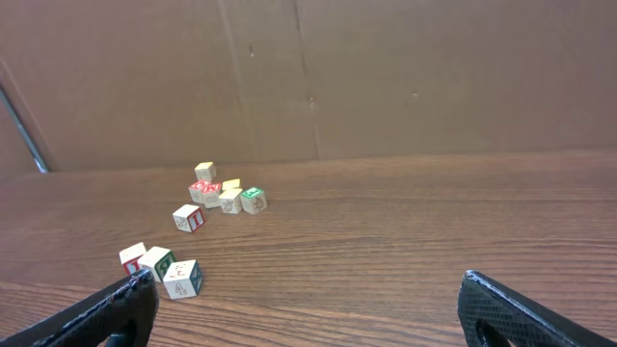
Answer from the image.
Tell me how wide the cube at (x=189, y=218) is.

about 4.6cm

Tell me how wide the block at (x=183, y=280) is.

about 4.0cm

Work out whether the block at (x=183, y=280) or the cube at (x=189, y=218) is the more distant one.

the cube

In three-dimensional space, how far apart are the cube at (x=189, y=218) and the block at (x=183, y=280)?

about 14.2cm

